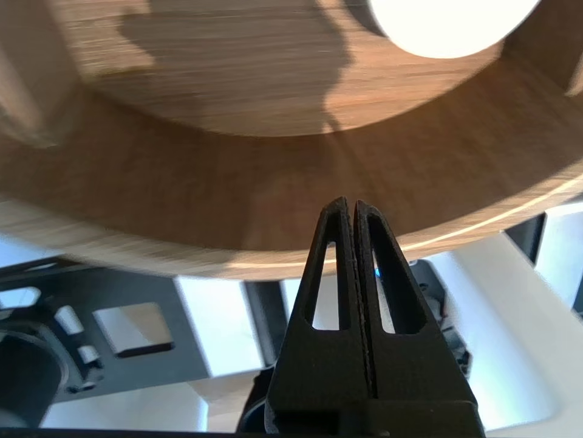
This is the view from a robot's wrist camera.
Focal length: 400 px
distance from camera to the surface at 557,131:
18.6cm
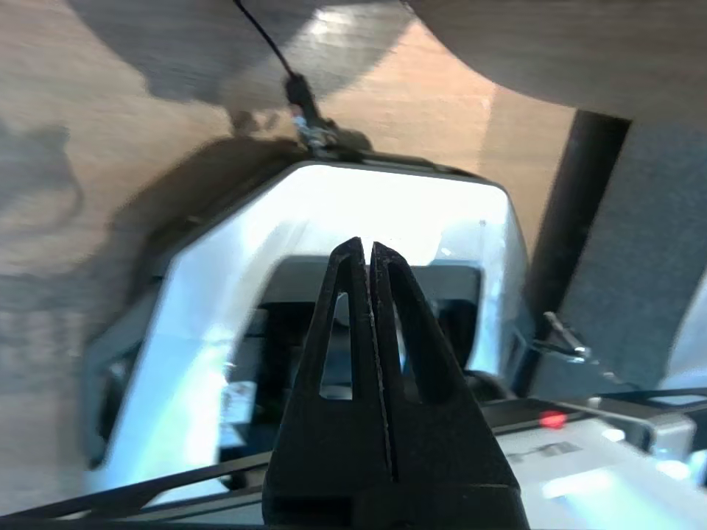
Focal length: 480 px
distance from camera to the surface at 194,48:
60.8cm
